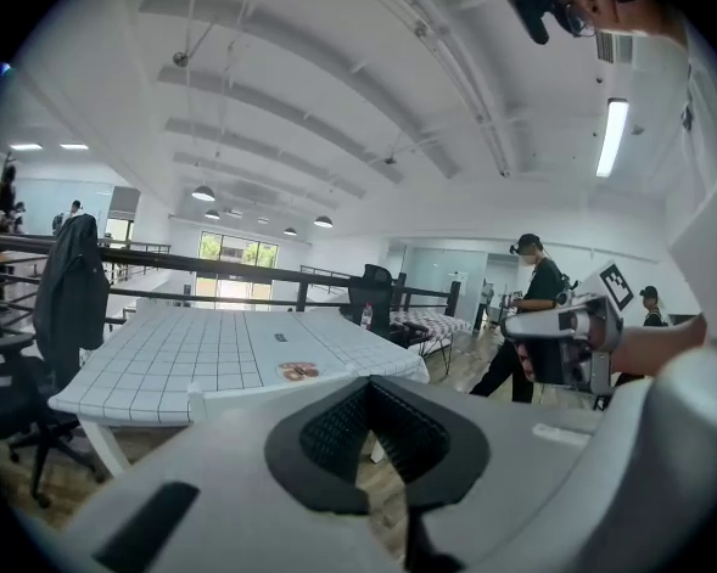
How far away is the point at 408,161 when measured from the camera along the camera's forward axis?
134.74 inches

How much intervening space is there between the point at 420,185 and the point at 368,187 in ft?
5.106

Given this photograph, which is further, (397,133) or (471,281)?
(471,281)

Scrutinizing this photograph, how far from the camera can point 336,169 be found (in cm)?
428.1

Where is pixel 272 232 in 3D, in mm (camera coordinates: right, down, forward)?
(-2984, -1858, 5925)

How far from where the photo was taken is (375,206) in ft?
16.569

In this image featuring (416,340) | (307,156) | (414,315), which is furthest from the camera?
(307,156)

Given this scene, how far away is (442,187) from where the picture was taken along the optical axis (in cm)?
378.0

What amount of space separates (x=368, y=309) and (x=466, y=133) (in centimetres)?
324.4

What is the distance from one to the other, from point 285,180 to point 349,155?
2.207m

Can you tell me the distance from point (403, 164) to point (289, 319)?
4144 mm

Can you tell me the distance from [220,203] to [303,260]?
3322 millimetres

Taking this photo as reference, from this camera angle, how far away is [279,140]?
126.63 inches

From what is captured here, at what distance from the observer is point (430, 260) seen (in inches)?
189.03

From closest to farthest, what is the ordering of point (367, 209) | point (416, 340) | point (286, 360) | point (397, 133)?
point (286, 360)
point (416, 340)
point (397, 133)
point (367, 209)

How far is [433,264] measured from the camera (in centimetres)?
474.0

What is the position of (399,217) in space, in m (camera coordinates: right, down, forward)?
(1.060, -1.796, 4.521)

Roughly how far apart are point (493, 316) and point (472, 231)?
286.4 cm

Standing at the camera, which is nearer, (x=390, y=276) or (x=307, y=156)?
(x=390, y=276)

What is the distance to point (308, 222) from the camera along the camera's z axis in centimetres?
653.9

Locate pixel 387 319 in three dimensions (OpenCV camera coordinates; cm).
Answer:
(26.9, 30.3, 166.5)

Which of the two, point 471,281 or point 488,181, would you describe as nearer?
point 488,181

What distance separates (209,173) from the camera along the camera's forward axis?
3770 millimetres
